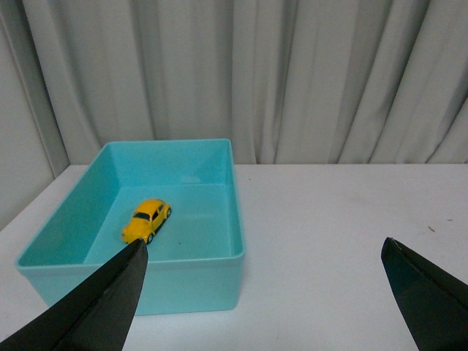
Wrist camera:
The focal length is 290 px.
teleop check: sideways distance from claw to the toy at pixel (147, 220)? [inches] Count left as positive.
+5.6
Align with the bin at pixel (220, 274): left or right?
left
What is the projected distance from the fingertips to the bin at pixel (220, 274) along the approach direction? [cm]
14.0
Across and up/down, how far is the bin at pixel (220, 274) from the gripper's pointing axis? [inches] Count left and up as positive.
(+0.9, -6.8)
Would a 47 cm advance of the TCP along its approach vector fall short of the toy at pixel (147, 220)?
No.
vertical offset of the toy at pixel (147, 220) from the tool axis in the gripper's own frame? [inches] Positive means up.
-8.3
